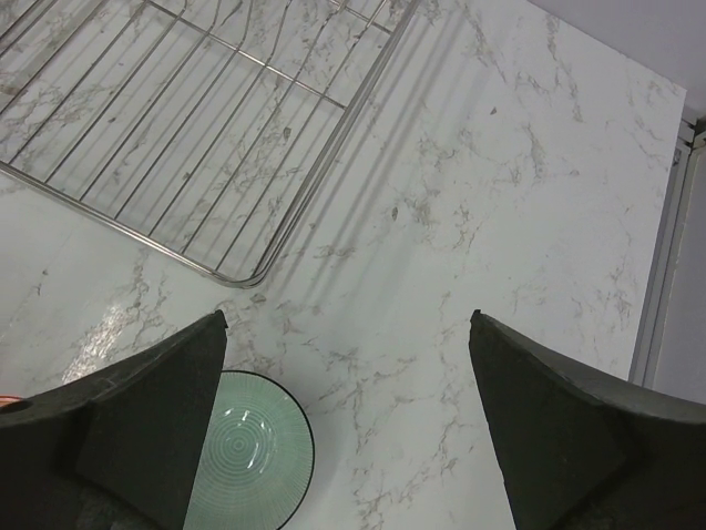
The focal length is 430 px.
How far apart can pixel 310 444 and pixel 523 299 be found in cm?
24.8

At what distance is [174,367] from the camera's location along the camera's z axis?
0.354 feet

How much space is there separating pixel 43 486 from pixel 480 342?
115mm

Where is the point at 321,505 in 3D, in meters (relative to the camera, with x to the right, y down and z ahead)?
(-0.024, 0.189, 0.338)

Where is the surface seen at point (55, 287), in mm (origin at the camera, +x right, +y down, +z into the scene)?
(-235, 18, 339)

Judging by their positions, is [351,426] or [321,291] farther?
[321,291]

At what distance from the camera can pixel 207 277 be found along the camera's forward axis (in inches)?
14.38

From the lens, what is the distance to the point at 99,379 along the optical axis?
0.300 ft

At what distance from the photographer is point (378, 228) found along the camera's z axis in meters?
0.409

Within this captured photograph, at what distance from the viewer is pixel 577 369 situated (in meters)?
0.095

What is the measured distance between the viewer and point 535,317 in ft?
1.372

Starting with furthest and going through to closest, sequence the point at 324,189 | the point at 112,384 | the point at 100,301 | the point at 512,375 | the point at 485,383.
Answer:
the point at 324,189, the point at 100,301, the point at 485,383, the point at 512,375, the point at 112,384

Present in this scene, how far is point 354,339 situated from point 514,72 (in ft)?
1.182

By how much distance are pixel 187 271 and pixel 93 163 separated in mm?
126

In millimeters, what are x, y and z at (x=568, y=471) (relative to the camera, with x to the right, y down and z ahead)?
(42, 40, 84)

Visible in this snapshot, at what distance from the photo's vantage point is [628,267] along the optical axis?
1.498 ft

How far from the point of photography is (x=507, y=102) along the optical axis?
48.1 cm

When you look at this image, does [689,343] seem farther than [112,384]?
Yes

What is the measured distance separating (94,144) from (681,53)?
64.9cm

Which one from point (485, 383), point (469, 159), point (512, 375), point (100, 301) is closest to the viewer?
point (512, 375)

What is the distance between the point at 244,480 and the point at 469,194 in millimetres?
326

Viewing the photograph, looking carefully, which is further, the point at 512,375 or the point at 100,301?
the point at 100,301

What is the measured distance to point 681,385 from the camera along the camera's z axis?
0.446 m
